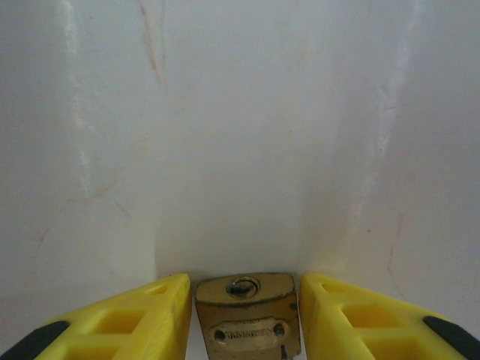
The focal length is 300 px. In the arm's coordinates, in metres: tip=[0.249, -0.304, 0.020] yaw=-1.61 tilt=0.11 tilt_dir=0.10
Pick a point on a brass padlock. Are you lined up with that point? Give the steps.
Brass padlock: at (246, 319)
Spot straight below the gripper: (245, 289)
Offset right in the picture ≈ 0.001 m
Offset up in the picture ≈ 0.000 m
Picture right, in the arm's axes = (cos(yaw), sin(yaw)) = (cos(-1.61), sin(-1.61)) = (-0.039, -0.999)
Picture up, in the arm's axes = (-sin(yaw), cos(yaw)) = (0.999, -0.039)
Move = offset right × picture right + offset up × picture up = 0.001 × (-0.039, -0.999) + 0.000 × (0.999, -0.039) = (0.000, -0.001) m
New position = tip + move = (0.249, -0.304) + (0.000, -0.001) = (0.249, -0.305) m
Length of the move = √(0.000² + (-0.001)²) = 0.001 m
Lined up (within 0.02 m)? 0.001 < 0.02, so yes
